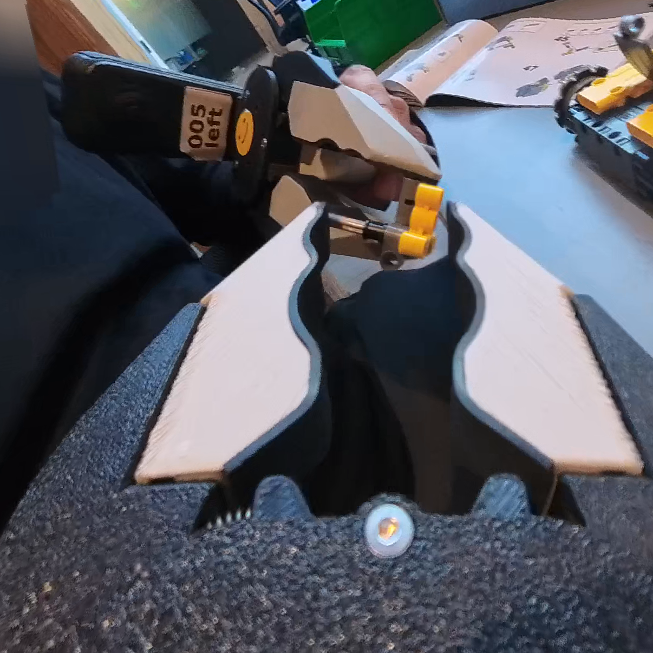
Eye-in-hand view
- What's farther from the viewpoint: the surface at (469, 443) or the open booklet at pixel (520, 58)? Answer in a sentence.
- Given the surface at (469, 443) and the open booklet at pixel (520, 58), the farther one from the lens is the open booklet at pixel (520, 58).
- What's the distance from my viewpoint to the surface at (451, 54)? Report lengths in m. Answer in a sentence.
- The range from the camera to the surface at (451, 54) is 0.405 m.
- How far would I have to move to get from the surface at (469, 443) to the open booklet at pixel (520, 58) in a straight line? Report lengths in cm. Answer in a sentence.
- A straight line from the surface at (469, 443) to the open booklet at pixel (520, 58) would be 39.7 cm long.
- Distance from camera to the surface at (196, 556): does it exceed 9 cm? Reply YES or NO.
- NO
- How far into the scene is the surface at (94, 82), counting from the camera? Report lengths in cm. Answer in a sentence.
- From the lens, the surface at (94, 82) is about 19.5 cm away.
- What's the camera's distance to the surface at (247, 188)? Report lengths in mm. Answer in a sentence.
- The estimated depth of the surface at (247, 188) from the camera is 240 mm.
